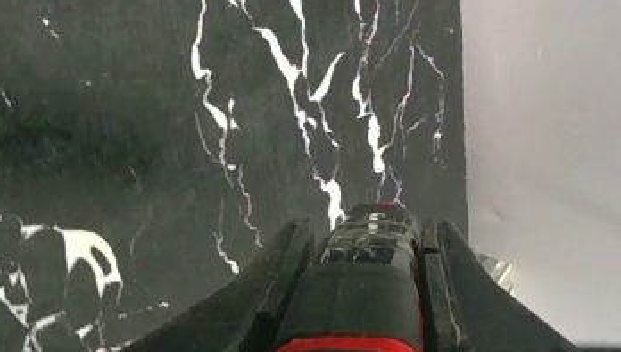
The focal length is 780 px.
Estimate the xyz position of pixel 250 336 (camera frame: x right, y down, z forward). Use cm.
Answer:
(-0.6, 1.8, 9.0)

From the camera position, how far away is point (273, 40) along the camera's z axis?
248 mm

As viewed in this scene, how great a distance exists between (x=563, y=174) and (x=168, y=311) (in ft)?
0.844

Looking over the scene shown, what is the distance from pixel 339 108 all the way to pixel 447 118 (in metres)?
0.102

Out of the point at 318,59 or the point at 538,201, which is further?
the point at 538,201

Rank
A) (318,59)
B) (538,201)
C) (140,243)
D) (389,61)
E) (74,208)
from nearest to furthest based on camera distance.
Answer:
(74,208) → (140,243) → (318,59) → (389,61) → (538,201)

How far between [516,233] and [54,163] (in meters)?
0.338

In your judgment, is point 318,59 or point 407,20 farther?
point 407,20

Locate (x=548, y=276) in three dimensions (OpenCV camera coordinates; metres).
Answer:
(0.152, 0.063, 0.478)

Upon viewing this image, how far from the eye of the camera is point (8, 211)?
18.5cm

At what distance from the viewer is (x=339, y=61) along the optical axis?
284 mm

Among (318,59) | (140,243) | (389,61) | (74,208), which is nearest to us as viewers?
(74,208)

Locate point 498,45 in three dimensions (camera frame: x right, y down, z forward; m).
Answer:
(0.098, -0.067, 0.389)

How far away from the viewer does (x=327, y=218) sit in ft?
0.999

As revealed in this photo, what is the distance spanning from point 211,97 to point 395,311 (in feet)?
0.472

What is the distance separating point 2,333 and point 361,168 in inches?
6.28

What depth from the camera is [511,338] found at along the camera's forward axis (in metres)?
0.085

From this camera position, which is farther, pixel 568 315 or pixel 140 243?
pixel 568 315

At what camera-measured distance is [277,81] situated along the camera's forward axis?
0.256 metres

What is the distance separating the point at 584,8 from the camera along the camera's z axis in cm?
34.8

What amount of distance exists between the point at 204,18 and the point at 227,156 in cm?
4.5

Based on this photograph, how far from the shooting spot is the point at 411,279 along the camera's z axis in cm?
11.4

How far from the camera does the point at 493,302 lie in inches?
3.83
